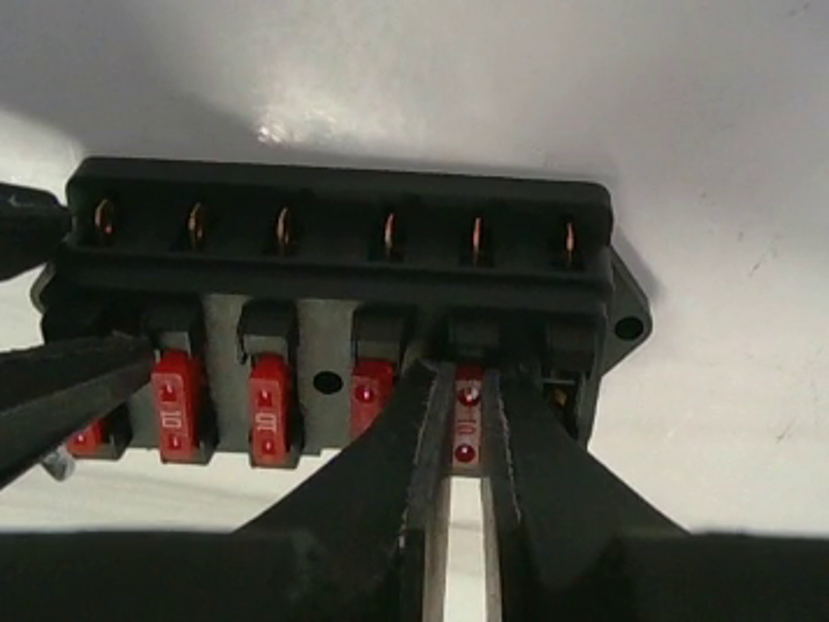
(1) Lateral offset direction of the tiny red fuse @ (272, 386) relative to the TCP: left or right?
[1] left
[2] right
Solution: [1] left
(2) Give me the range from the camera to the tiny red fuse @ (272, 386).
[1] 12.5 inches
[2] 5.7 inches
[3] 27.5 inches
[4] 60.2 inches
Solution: [2] 5.7 inches
